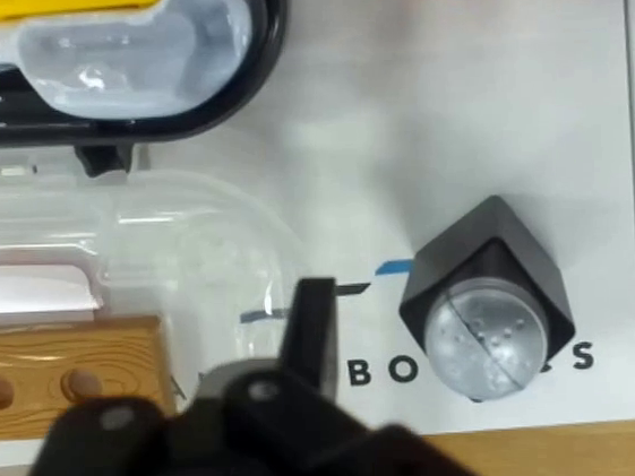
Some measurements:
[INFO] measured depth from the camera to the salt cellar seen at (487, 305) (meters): 0.198
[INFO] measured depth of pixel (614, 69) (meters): 0.240
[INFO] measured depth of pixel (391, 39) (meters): 0.248
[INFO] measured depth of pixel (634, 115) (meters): 0.244
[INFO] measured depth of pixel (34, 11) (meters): 0.209
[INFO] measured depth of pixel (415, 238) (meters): 0.262
